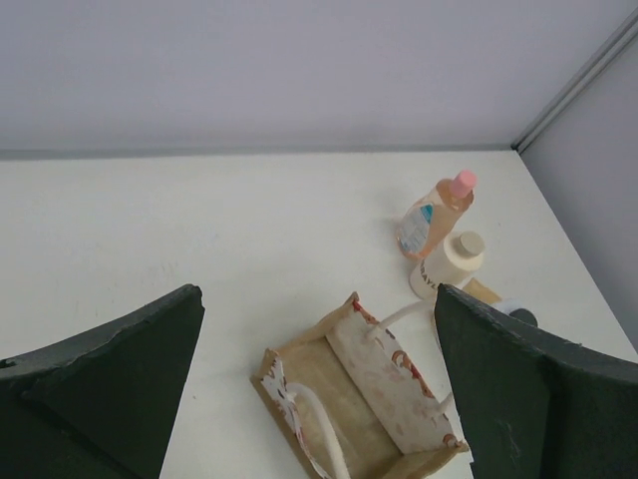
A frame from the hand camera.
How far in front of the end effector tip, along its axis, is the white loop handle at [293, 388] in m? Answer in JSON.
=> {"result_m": 0.064}
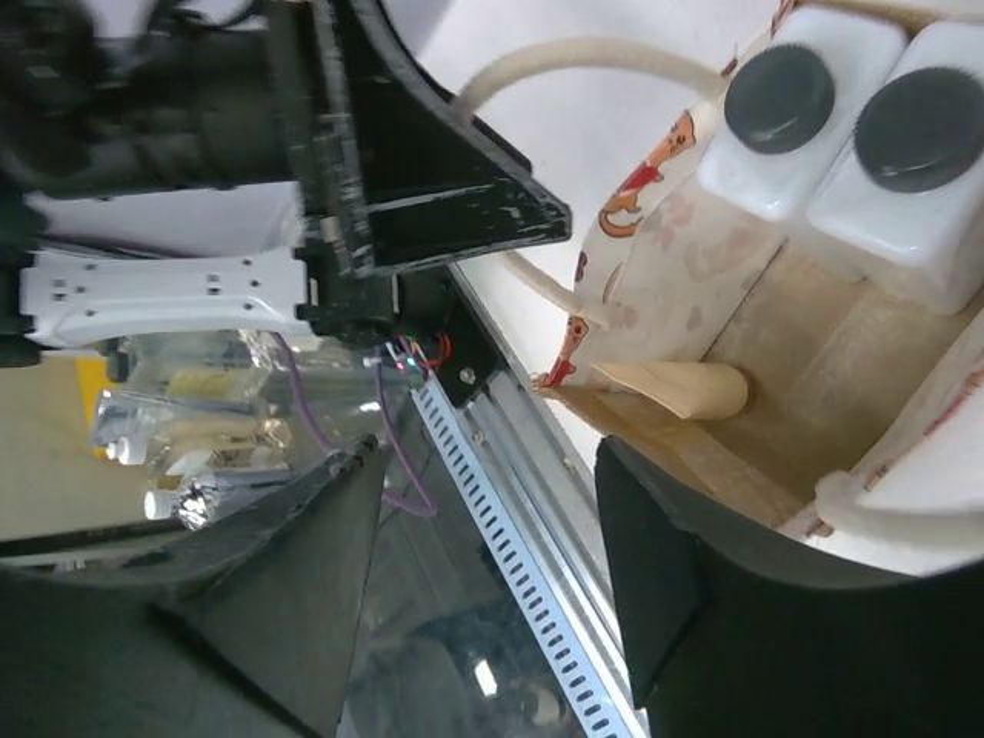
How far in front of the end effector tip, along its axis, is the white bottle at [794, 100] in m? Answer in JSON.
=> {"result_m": 0.121}
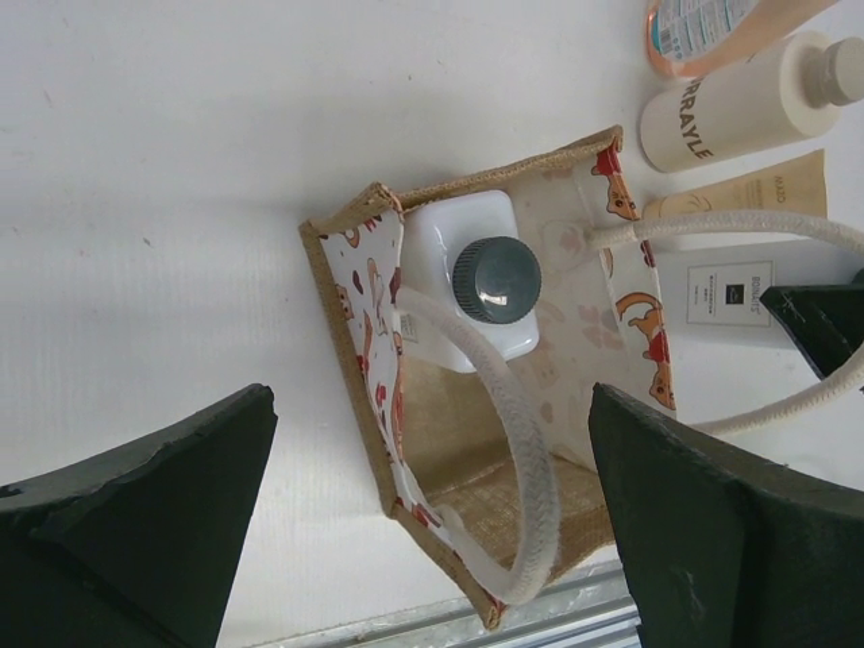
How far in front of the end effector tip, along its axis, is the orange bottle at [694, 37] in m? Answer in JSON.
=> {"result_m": 0.362}
